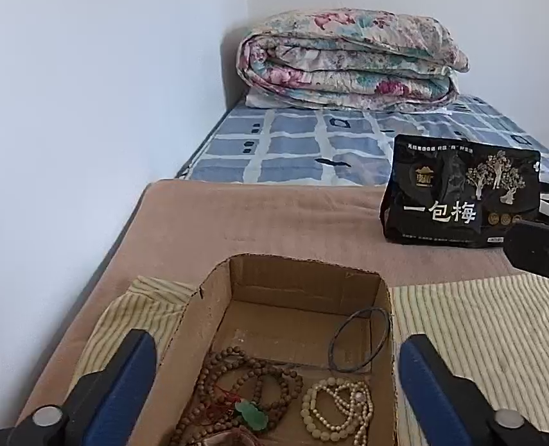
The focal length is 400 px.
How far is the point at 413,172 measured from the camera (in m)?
0.51

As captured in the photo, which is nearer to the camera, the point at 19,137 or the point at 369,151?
the point at 19,137

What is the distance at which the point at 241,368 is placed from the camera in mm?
349

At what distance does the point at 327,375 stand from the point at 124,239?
0.35 metres

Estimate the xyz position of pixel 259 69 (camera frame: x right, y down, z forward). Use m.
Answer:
(-0.047, -0.473, 1.156)

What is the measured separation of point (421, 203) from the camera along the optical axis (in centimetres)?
51.3

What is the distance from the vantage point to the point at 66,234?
42.8 cm

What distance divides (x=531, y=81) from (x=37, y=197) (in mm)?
1985

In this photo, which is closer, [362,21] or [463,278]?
[463,278]

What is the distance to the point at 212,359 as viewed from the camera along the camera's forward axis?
356 millimetres

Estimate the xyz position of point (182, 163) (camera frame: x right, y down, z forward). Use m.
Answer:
(-0.204, -0.133, 0.854)

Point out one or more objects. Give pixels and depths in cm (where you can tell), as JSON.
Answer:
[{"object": "cream bead bracelet", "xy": [337, 411]}, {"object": "tan blanket", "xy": [273, 221], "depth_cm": 59.4}, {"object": "striped yellow cloth", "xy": [497, 343], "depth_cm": 36.7}, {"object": "shallow cardboard box", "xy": [283, 326], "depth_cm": 39.6}, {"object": "thin dark bangle", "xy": [359, 340]}, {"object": "blue checked sheet", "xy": [324, 144], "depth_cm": 92.1}]

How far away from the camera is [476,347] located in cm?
36.6

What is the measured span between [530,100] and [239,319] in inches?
73.30

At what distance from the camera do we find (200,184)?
68.4 cm

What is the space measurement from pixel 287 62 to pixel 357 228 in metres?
0.77

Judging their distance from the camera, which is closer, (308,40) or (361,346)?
(361,346)

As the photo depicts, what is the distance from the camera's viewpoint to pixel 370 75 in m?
1.18
